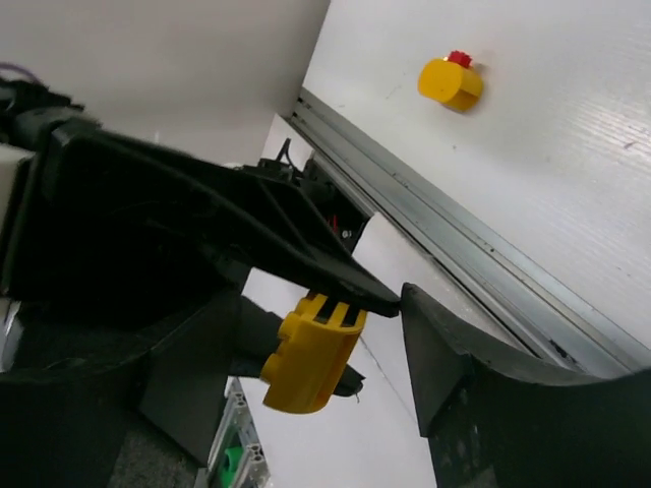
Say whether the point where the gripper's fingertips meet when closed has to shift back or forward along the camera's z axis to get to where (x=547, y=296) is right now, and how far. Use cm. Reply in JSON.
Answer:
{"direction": "forward", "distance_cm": 17.8}

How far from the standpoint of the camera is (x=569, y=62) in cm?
32.1

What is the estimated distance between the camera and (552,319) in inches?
12.70

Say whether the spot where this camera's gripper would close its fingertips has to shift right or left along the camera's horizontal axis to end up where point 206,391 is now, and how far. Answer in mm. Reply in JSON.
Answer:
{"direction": "left", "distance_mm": 30}

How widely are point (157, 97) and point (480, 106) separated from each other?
557mm

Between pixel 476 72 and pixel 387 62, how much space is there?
0.160 m

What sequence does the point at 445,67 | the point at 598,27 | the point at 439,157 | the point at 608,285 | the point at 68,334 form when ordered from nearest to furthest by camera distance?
the point at 68,334, the point at 608,285, the point at 598,27, the point at 445,67, the point at 439,157

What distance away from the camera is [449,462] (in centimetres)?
8.7

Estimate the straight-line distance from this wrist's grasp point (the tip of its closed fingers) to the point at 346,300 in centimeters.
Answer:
1.3

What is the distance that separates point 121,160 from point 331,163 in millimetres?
518

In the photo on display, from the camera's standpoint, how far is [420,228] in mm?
454

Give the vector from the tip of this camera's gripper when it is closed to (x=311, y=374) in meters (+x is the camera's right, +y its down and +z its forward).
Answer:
(-0.001, 0.021, -0.029)

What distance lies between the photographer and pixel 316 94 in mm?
679

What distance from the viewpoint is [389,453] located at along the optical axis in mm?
455

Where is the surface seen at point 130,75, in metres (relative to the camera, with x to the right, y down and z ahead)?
(-0.340, -0.276, 0.659)

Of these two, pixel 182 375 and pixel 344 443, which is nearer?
pixel 182 375

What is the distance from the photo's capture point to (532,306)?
338mm

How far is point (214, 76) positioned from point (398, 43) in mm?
363

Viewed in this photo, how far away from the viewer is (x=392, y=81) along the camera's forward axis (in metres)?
0.512

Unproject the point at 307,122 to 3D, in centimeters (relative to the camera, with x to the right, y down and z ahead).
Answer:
(-4.8, -21.3, 71.5)

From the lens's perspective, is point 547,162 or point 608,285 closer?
point 608,285

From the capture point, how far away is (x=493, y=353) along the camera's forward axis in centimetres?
8.3

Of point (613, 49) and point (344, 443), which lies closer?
point (613, 49)

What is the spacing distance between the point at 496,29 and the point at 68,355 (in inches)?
16.84

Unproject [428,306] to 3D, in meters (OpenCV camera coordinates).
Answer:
(0.027, 0.019, 0.116)

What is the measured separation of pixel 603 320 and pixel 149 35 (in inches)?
28.45

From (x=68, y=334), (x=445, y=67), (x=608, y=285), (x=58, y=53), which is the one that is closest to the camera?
(x=68, y=334)
